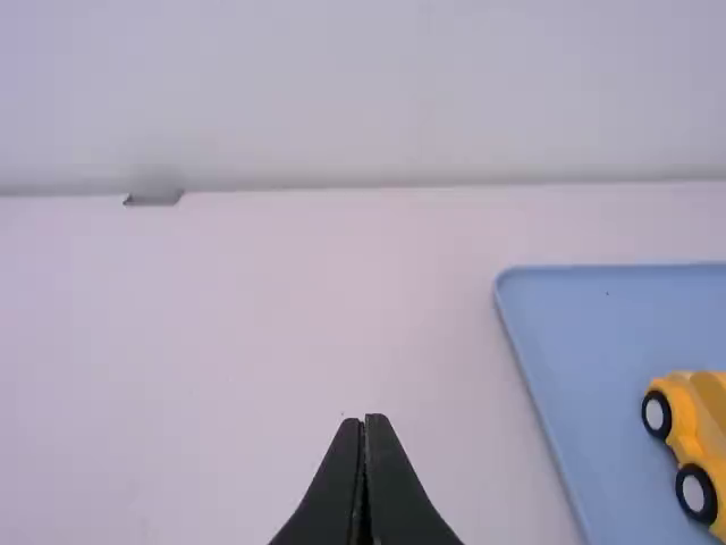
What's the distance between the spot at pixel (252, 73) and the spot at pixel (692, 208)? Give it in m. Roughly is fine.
0.52 meters

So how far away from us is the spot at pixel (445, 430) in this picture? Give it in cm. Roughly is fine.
28 centimeters

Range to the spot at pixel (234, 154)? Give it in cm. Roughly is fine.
55 centimeters

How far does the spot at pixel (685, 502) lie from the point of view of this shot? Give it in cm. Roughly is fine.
24 centimeters

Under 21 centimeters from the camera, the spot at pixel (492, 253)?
no

